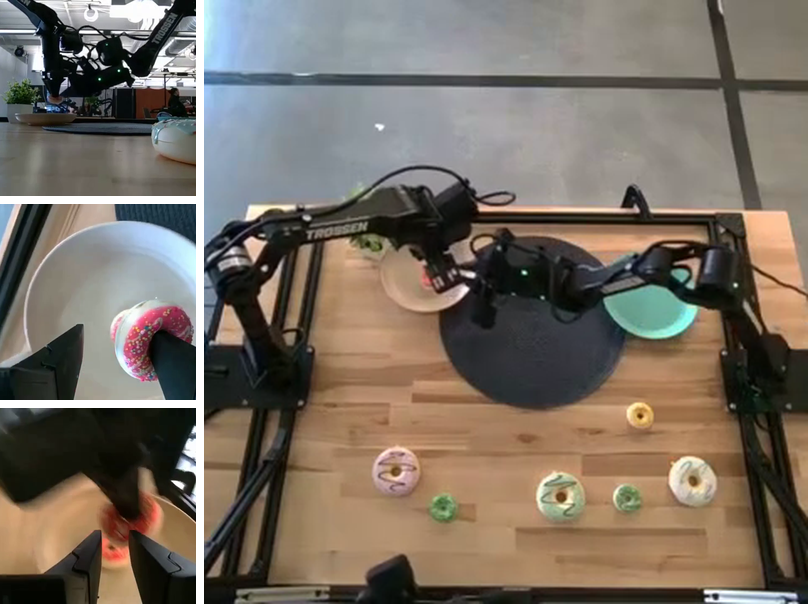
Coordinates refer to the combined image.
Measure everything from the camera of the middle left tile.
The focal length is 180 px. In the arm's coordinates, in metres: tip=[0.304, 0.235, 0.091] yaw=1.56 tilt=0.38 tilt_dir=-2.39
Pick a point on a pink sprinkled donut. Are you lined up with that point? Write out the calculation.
Pink sprinkled donut: at (137, 342)
Where the gripper would land: (119, 334)
Error right in the image ~ 0.013 m
Error up in the image ~ 0.001 m
Image right, in the arm's axes = (cos(yaw), sin(yaw)) = (cos(1.56), sin(1.56)) = (0.011, 1.000)
Image up, in the arm's axes = (-sin(yaw), cos(yaw)) = (-1.000, 0.011)
Move = error right * image right + error up * image up = 0.013 * (0.011, 1.000) + 0.001 * (-1.000, 0.011) = (-0.001, 0.013) m
Goal = tip + move = (0.304, 0.235) + (-0.001, 0.013) = (0.303, 0.248) m
Distance to move = sqrt((-0.001)**2 + 0.013**2) = 0.013 m
Lined up (within 0.02 m)? 0.013 < 0.02, so yes
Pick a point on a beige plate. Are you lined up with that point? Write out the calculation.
Beige plate: at (91, 280)
Where the gripper would land: (119, 334)
Error right in the image ~ -0.040 m
Error up in the image ~ 0.037 m
Image right, in the arm's axes = (cos(yaw), sin(yaw)) = (cos(1.56), sin(1.56)) = (0.011, 1.000)
Image up, in the arm's axes = (-sin(yaw), cos(yaw)) = (-1.000, 0.011)
Move = error right * image right + error up * image up = -0.040 * (0.011, 1.000) + 0.037 * (-1.000, 0.011) = (-0.037, -0.040) m
Goal = tip + move = (0.304, 0.235) + (-0.037, -0.040) = (0.267, 0.195) m
Distance to move = sqrt((-0.037)**2 + (-0.040)**2) = 0.054 m
Lined up (within 0.02 m)? 0.054 >= 0.02, so no
